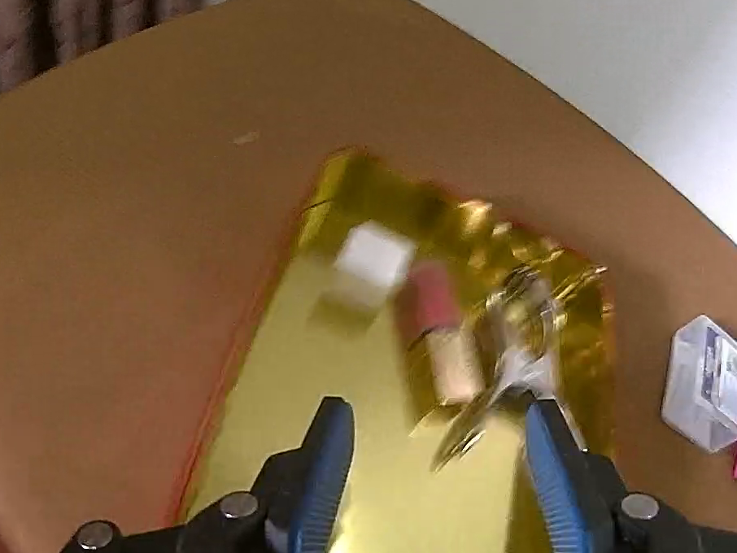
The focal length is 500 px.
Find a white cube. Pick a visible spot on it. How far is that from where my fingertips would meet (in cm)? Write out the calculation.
Where the fingertips would meet: pixel (438, 398), depth ≈ 13.1 cm
White cube: pixel (372, 262), depth ≈ 24.7 cm
Ahead = object depth - fingertip depth = 24.7 - 13.1 = 11.6 cm
Right of the fingertips ≈ -3.3 cm
Down from the fingertips ≈ -3.8 cm
Total distance = sqrt(ahead^2 + right^2 + down^2) = sqrt(11.6^2 + (-3.3)^2 + (-3.8)^2) = 12.6 cm
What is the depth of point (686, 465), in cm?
30.7
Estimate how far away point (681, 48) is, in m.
0.470
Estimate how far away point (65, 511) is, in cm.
15.5
